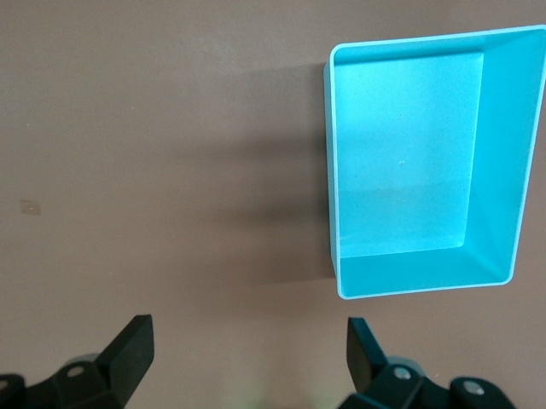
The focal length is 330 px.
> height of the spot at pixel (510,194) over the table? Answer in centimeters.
8.1 cm
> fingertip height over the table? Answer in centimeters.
35.0 cm
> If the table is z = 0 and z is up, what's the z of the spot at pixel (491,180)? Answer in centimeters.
4.2 cm
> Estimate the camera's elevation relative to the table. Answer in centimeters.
48.8 cm
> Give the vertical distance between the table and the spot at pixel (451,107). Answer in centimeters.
0.0 cm
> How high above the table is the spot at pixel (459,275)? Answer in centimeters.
7.6 cm
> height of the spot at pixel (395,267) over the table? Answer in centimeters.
4.0 cm
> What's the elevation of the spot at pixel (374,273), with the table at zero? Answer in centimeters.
5.0 cm
